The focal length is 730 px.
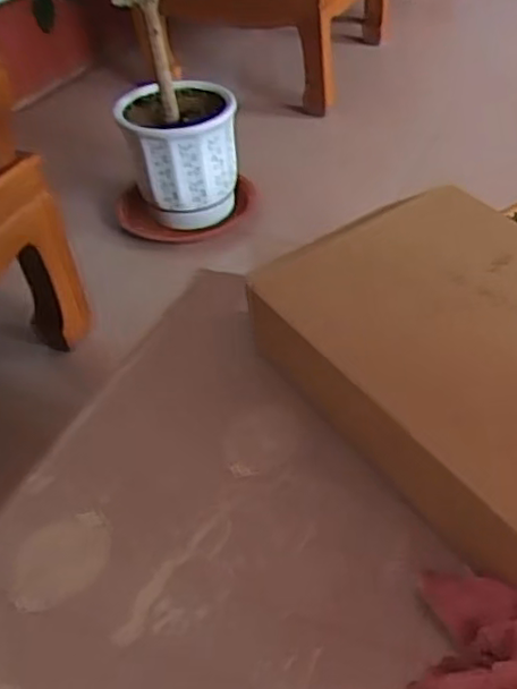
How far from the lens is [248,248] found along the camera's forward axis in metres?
1.847

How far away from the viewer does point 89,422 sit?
715mm

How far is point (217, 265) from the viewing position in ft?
5.971

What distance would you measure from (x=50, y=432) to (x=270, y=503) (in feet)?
3.238

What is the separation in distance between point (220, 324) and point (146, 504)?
0.229 meters

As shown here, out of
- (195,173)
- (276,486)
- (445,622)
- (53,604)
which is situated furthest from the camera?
(195,173)

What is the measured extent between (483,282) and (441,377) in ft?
0.404

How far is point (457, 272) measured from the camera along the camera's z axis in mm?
655

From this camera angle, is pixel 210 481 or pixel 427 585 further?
pixel 210 481

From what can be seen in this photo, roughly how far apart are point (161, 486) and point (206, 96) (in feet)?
4.677

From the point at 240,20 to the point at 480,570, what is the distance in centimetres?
201.9

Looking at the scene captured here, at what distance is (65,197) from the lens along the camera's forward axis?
6.633ft

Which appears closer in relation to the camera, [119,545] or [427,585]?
[427,585]

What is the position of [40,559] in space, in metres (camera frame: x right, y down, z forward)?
(-0.165, 0.165, 0.605)

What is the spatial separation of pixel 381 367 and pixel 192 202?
1312 millimetres

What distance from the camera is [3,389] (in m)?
1.501

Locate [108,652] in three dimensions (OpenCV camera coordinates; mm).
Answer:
(-101, 214, 541)

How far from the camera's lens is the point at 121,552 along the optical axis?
60.2 cm

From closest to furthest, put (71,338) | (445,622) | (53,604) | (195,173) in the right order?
(445,622)
(53,604)
(71,338)
(195,173)

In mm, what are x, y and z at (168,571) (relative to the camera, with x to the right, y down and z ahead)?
(-66, 173, 585)

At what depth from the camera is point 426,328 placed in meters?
0.621

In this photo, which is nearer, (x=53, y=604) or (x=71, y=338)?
(x=53, y=604)

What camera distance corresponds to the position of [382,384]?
1.894ft
